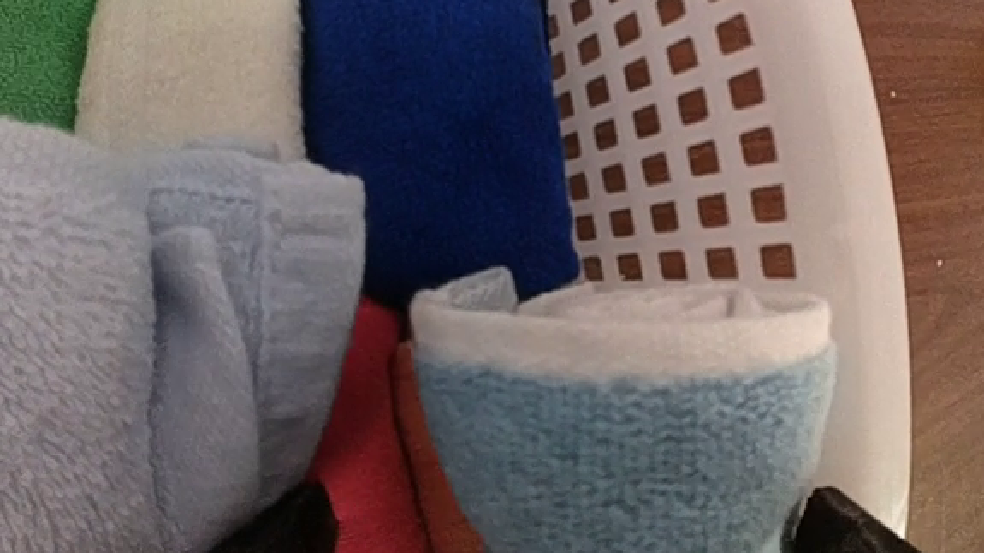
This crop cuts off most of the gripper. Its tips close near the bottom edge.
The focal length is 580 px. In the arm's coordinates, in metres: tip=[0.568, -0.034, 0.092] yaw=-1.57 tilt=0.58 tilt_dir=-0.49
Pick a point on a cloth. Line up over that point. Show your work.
Cloth: at (195, 28)
Where the gripper would land: (569, 528)
Gap right in the picture ~ -0.070 m
Gap up in the picture ~ 0.089 m
Picture right, in the arm's axes = (cos(yaw), sin(yaw)) = (cos(-1.57), sin(-1.57)) = (0.001, -1.000)
Picture up, in the arm's axes = (-sin(yaw), cos(yaw)) = (1.000, 0.001)
Move = gap right * picture right + gap up * picture up = -0.070 * (0.001, -1.000) + 0.089 * (1.000, 0.001) = (0.089, 0.070) m
New position = tip + move = (0.568, -0.034) + (0.089, 0.070) = (0.657, 0.036) m
Distance to move = sqrt(0.089**2 + 0.070**2) = 0.113 m
Lined up already (within 0.02 m)? 0.113 >= 0.02, so no
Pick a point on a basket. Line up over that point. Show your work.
Basket: at (724, 148)
Where the gripper would land: (569, 528)
Gap right in the picture ~ 0.028 m
Gap up in the picture ~ 0.068 m
Picture right, in the arm's axes = (cos(yaw), sin(yaw)) = (cos(-1.57), sin(-1.57)) = (0.001, -1.000)
Picture up, in the arm's axes = (-sin(yaw), cos(yaw)) = (1.000, 0.001)
Move = gap right * picture right + gap up * picture up = 0.028 * (0.001, -1.000) + 0.068 * (1.000, 0.001) = (0.068, -0.028) m
New position = tip + move = (0.568, -0.034) + (0.068, -0.028) = (0.636, -0.062) m
Distance to move = sqrt(0.068**2 + (-0.028)**2) = 0.074 m
Lined up already (within 0.02 m)? 0.074 >= 0.02, so no
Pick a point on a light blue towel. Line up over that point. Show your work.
Light blue towel: at (180, 285)
Where the gripper would land: (569, 528)
Gap right in the picture ~ -0.058 m
Gap up in the picture ~ 0.043 m
Picture right, in the arm's axes = (cos(yaw), sin(yaw)) = (cos(-1.57), sin(-1.57)) = (0.001, -1.000)
Picture up, in the arm's axes = (-sin(yaw), cos(yaw)) = (1.000, 0.001)
Move = gap right * picture right + gap up * picture up = -0.058 * (0.001, -1.000) + 0.043 * (1.000, 0.001) = (0.043, 0.058) m
New position = tip + move = (0.568, -0.034) + (0.043, 0.058) = (0.611, 0.024) m
Distance to move = sqrt(0.043**2 + 0.058**2) = 0.072 m
Lined up already (within 0.02 m)? 0.072 >= 0.02, so no
